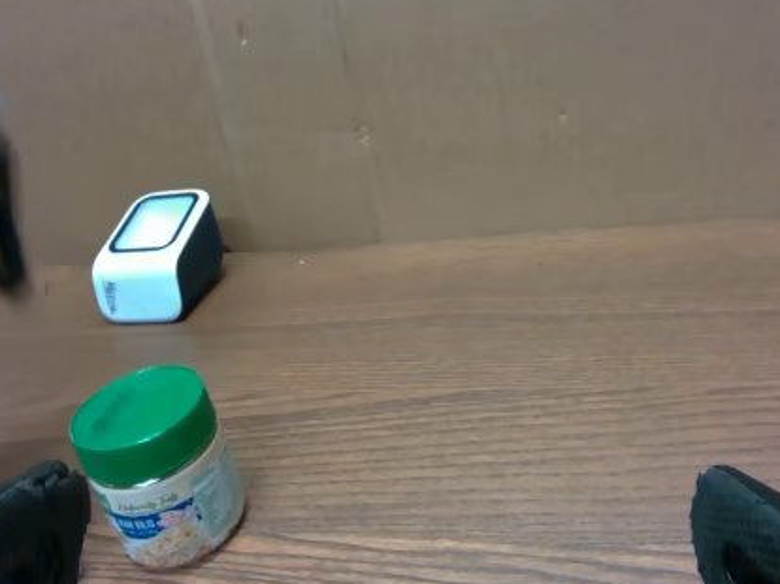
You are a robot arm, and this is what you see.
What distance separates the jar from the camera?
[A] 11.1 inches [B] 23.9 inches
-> A
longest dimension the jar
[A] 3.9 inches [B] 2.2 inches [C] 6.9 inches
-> A
